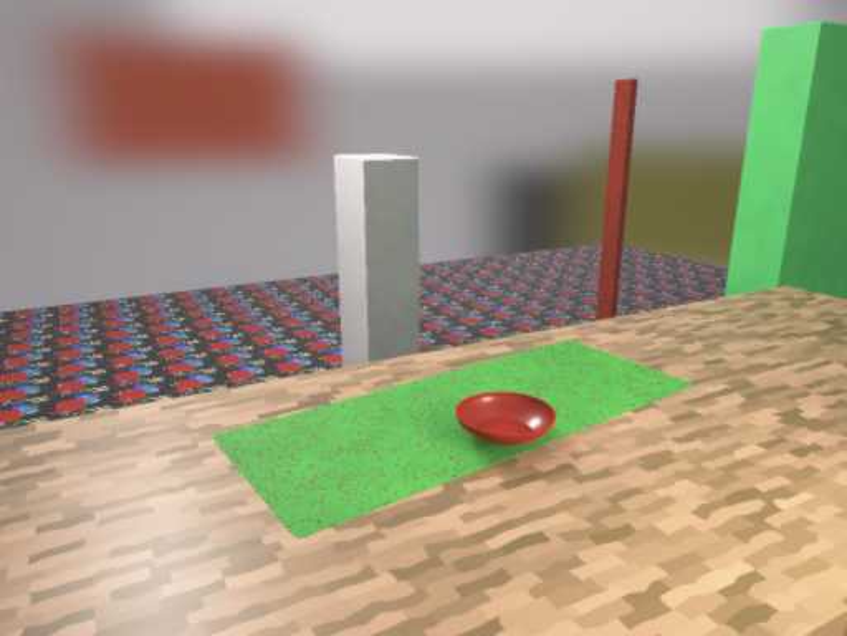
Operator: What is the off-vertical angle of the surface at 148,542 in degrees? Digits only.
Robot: 90
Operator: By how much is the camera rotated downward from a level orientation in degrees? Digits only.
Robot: 17
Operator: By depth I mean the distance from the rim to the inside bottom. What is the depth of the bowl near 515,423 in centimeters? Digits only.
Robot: 2.2
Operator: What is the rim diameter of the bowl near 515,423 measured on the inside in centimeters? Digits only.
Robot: 9.8
